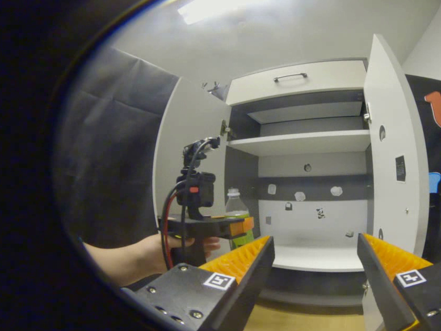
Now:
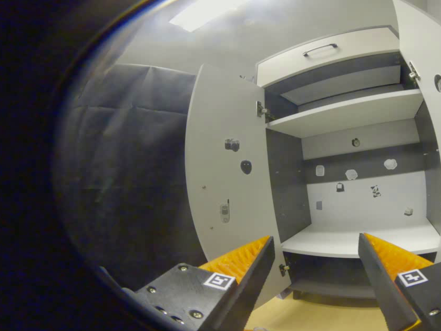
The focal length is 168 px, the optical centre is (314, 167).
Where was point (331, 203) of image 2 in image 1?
[279, 219]
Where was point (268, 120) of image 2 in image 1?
[229, 139]
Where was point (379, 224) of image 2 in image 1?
[322, 242]
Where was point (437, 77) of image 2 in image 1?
[382, 128]
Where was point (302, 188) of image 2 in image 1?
[254, 203]
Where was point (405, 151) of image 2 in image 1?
[351, 181]
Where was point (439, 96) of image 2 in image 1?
[379, 145]
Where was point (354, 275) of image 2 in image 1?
[297, 284]
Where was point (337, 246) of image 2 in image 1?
[284, 258]
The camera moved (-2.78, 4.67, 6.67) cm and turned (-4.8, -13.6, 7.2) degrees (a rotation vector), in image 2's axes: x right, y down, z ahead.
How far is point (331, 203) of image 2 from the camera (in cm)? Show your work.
Same point in image 1: (279, 219)
Lens distortion: too large to triangulate
Depth by eye ≈ 75.0 cm
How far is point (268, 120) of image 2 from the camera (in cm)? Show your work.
Same point in image 1: (229, 139)
Lens distortion: too large to triangulate
Depth by eye ≈ 55.3 cm
